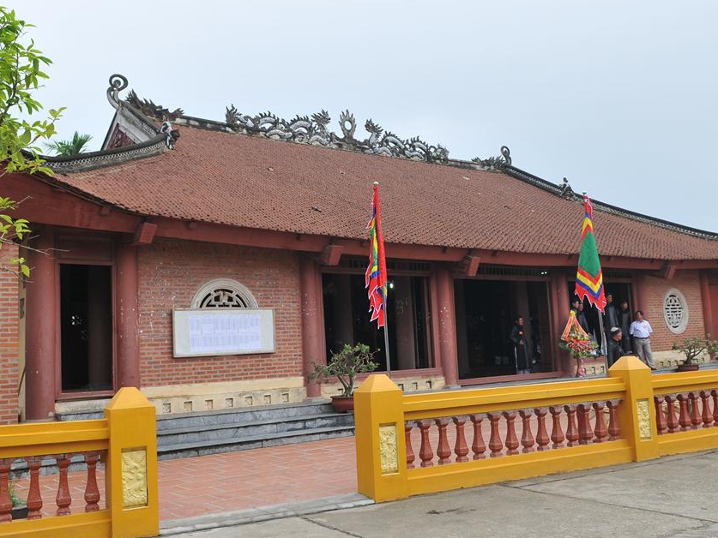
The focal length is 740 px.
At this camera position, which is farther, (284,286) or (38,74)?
(284,286)

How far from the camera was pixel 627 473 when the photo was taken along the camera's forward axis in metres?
6.74

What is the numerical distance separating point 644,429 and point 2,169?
24.2ft

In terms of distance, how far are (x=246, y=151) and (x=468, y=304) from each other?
7.91 m

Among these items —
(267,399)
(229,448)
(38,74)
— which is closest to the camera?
(38,74)

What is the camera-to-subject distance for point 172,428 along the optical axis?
9.78 meters

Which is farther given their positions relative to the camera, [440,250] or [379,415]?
[440,250]

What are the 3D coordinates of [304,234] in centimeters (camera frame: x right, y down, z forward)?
(-81, -53, 1123)

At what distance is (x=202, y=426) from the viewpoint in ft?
32.4

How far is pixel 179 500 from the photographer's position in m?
6.43

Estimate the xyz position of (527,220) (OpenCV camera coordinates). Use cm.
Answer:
(365, -105, 1596)

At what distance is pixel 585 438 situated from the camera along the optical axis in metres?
7.18

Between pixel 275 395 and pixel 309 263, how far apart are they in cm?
218

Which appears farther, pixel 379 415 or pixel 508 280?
pixel 508 280

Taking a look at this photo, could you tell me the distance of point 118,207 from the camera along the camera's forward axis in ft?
31.1

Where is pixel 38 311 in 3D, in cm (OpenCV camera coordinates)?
(-411, 54, 963)

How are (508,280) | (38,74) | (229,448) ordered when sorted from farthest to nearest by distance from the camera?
(508,280) → (229,448) → (38,74)

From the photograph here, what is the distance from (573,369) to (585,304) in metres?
3.27

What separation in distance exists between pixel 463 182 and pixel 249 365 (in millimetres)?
8709

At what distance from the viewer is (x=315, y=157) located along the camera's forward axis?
1604 cm

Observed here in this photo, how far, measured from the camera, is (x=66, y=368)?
1474 cm

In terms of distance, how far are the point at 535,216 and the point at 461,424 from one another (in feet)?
35.4

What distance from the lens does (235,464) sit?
8.32m
